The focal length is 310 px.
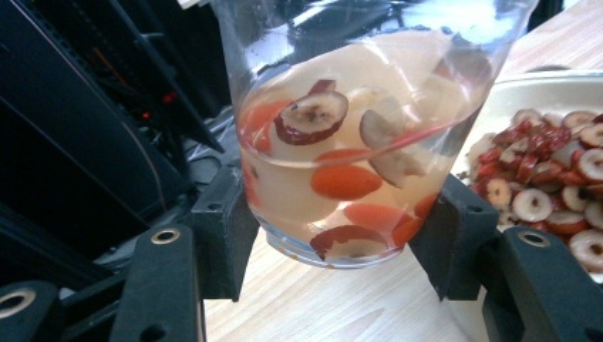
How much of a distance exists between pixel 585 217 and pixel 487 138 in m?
0.070

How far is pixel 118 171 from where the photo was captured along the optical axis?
112.9 centimetres

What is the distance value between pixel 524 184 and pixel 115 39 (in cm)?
180.8

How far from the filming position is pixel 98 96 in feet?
3.325

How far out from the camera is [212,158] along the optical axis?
67.61 inches

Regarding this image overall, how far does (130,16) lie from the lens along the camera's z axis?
1506 mm

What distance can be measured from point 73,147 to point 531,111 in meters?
1.205

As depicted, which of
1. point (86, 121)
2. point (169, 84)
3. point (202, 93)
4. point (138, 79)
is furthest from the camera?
point (202, 93)

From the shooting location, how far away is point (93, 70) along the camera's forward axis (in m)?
1.521

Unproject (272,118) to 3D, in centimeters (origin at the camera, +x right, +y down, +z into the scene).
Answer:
(-0.6, -1.1, 6.6)

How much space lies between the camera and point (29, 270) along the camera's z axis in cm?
100.3

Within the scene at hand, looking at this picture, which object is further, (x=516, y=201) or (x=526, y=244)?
(x=516, y=201)

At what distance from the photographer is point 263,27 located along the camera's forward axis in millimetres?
57

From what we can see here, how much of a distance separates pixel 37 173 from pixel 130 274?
121.5cm

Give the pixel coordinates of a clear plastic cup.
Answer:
(356, 143)

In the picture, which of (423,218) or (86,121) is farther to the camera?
(86,121)

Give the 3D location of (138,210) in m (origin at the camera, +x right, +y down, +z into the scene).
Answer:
(-0.654, 0.155, 1.233)

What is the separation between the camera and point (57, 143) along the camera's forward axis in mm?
970
